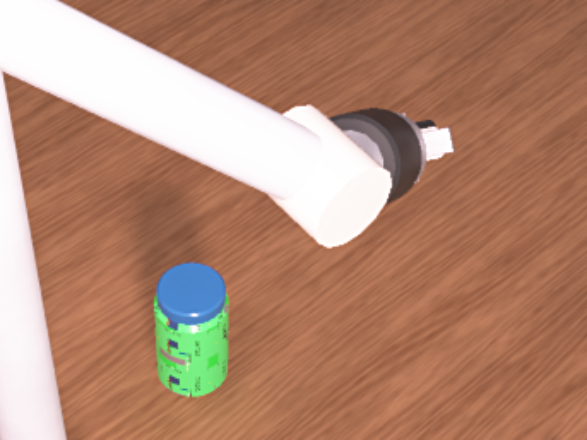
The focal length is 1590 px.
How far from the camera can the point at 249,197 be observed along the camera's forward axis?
1536mm

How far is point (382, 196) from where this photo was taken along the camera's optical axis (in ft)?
3.084

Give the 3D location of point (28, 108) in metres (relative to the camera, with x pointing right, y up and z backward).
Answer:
(-0.262, 0.110, -1.601)

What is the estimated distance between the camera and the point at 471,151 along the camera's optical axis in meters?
1.587

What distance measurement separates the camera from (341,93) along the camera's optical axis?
163.3cm

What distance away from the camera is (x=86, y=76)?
0.820 m

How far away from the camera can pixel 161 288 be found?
131.1 cm

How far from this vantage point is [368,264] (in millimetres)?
1487

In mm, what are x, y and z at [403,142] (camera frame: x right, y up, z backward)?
(70, 49, -1018)

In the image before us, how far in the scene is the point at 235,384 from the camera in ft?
4.574

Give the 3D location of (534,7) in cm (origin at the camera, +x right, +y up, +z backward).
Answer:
(26.4, 23.2, -173.2)

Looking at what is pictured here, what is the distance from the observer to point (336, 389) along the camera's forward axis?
139.4cm
